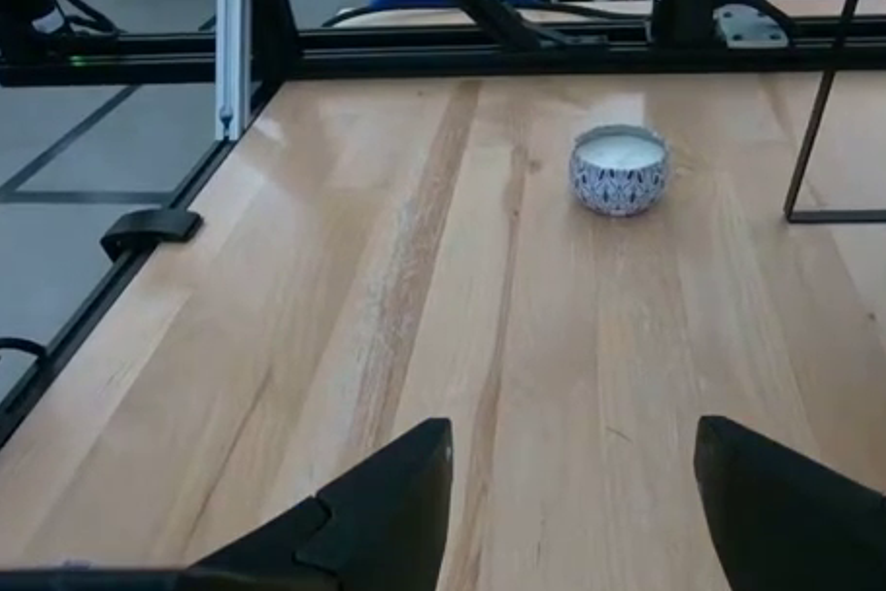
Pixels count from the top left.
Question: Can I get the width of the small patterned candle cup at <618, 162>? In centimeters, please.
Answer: Approximately 5.9 cm.

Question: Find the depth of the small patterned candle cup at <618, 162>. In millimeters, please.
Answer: Approximately 377 mm.

